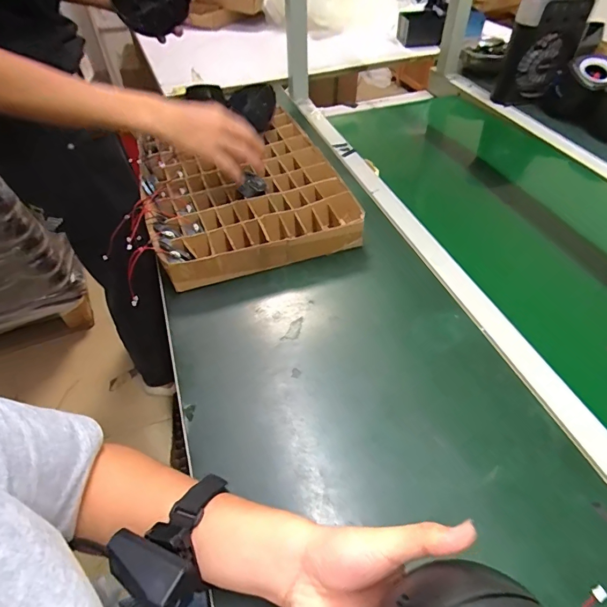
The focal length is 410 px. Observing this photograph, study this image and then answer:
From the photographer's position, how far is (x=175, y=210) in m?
0.645

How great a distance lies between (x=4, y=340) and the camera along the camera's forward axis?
1502 mm

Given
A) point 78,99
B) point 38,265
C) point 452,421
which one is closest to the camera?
point 452,421

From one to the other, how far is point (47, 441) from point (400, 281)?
470 mm

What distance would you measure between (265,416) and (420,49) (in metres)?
1.311

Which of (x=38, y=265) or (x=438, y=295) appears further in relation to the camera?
(x=38, y=265)

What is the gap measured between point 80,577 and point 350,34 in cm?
144.4

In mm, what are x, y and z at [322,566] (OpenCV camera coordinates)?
(13, 181, 280)

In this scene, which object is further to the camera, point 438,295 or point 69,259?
point 69,259

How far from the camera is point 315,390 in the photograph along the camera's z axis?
49.5 centimetres

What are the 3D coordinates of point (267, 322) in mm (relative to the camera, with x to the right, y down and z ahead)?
(-49, 26, 560)

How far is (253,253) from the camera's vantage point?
58.8 cm

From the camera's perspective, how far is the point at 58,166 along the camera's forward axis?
0.762m

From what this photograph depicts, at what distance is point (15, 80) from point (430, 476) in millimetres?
651

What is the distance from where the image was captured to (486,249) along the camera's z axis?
109.4 centimetres

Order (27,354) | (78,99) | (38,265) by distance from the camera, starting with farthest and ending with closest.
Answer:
1. (27,354)
2. (38,265)
3. (78,99)

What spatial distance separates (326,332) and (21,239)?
41.75 inches

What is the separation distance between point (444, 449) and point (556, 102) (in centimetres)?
89.4

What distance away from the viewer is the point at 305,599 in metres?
0.283

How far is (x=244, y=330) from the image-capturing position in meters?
0.553

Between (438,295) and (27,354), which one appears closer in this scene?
(438,295)

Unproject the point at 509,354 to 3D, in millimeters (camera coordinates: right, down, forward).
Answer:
(261, 65, 515)

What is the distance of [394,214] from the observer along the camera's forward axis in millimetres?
713
